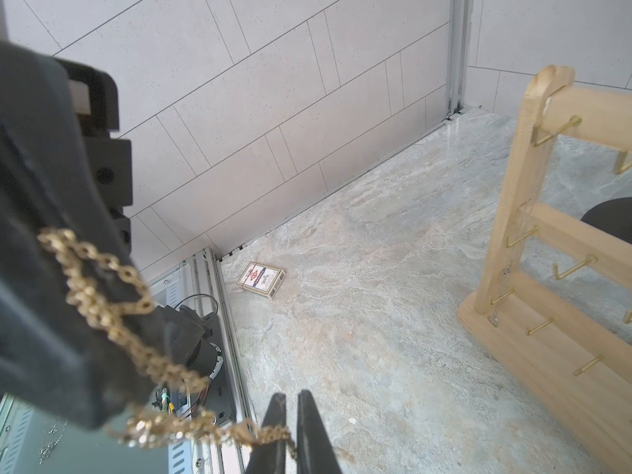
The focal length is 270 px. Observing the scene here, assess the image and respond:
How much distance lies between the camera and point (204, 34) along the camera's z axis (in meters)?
0.473

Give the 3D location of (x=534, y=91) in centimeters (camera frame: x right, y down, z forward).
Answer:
(13.9, -8.7, 19.1)

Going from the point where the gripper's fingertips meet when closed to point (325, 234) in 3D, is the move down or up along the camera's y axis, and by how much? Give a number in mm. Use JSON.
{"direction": "up", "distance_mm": 58}

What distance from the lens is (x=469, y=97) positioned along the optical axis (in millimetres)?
727

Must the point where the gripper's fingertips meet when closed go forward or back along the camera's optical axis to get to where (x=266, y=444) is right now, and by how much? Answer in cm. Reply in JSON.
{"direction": "back", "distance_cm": 2.6}

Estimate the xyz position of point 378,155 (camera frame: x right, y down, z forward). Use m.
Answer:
(0.166, -0.205, 0.764)

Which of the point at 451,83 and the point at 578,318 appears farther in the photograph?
the point at 451,83

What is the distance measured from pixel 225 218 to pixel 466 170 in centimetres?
55.2

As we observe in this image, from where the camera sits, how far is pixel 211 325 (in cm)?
50.3

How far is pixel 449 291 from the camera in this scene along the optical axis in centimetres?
42.2

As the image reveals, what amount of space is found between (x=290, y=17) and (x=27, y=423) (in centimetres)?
95.1

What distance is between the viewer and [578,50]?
1.669 feet

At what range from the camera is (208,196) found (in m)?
0.627

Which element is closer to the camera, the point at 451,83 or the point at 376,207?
the point at 376,207

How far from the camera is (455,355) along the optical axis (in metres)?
0.363

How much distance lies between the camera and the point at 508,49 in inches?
23.55

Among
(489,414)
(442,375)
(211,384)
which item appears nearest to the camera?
(489,414)

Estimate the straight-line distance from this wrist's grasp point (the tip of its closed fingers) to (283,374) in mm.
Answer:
356

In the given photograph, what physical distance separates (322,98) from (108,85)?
0.584 meters

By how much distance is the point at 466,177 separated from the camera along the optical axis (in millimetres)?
563

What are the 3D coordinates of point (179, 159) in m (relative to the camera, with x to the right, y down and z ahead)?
(-0.299, -0.155, 0.558)

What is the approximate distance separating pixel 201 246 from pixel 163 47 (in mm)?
406

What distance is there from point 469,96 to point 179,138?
701 millimetres

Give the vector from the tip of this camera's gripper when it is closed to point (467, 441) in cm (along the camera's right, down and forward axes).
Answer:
(17.7, 15.8, 21.1)

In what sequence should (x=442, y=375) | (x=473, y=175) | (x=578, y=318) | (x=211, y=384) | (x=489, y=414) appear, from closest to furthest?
(x=578, y=318) → (x=489, y=414) → (x=442, y=375) → (x=211, y=384) → (x=473, y=175)

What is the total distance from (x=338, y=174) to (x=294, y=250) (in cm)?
26.8

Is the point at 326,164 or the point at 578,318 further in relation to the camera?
the point at 326,164
